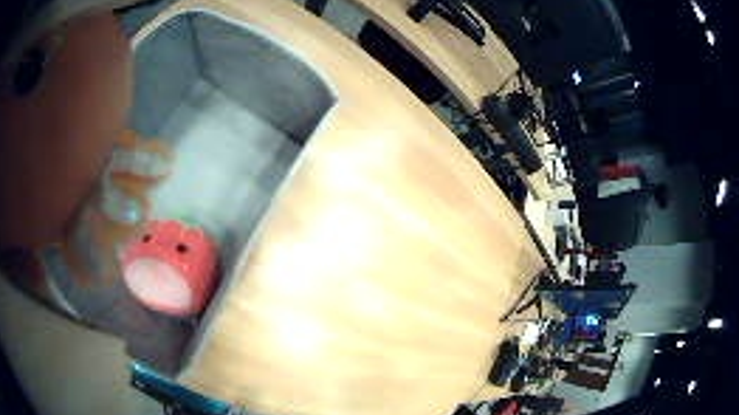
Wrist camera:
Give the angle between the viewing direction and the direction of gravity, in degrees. 29
